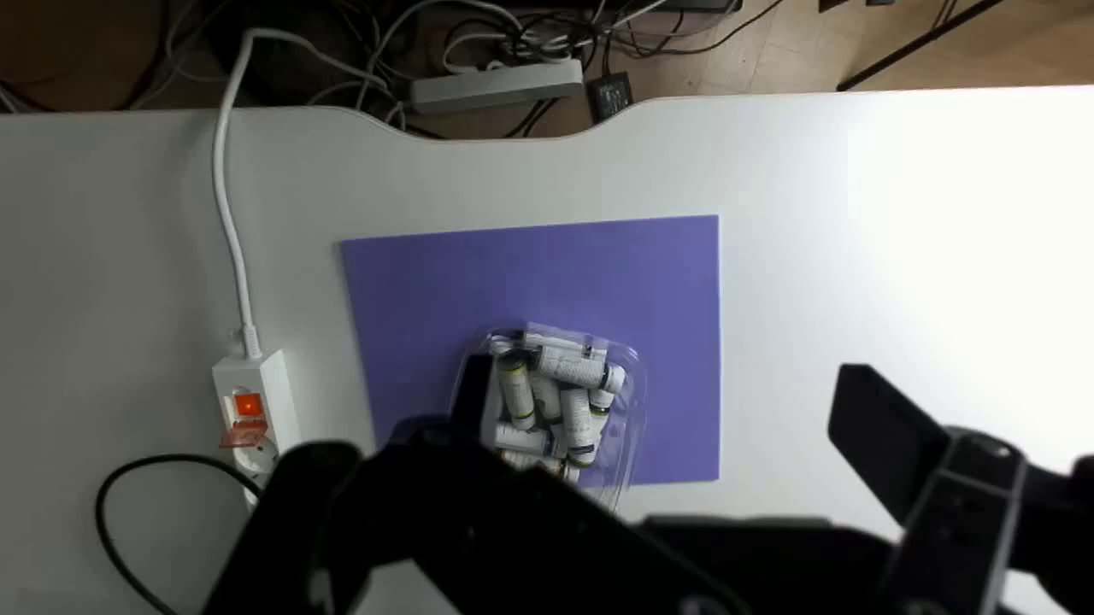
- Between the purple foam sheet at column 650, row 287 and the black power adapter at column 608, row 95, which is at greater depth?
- the black power adapter
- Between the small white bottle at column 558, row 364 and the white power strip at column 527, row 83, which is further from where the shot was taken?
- the white power strip
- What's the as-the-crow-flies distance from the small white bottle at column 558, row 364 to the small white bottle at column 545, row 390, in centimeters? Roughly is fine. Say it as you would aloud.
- four centimetres
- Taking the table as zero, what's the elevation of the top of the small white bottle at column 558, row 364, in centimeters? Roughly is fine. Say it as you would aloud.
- five centimetres
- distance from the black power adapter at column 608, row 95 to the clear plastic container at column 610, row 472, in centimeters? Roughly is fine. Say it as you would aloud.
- ninety-nine centimetres
